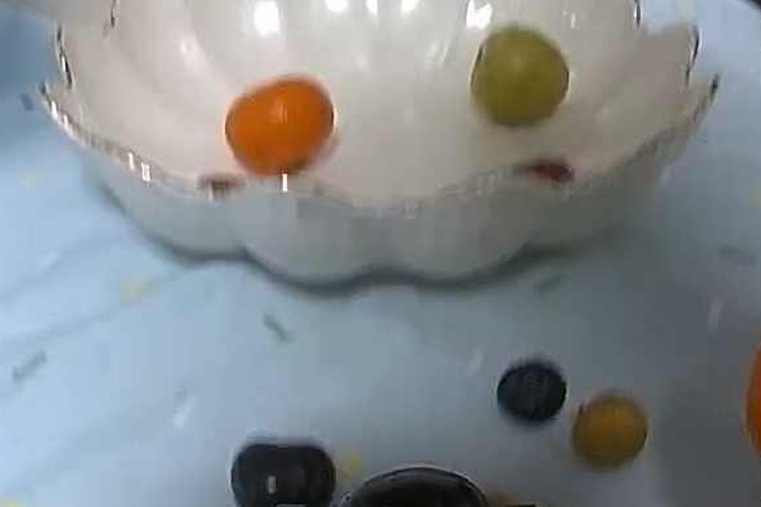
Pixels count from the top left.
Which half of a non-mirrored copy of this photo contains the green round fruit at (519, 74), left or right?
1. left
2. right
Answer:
2. right
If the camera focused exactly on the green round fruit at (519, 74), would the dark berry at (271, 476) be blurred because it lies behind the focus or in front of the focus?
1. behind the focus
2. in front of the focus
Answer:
2. in front of the focus
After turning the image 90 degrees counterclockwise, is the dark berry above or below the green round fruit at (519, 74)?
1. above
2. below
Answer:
2. below
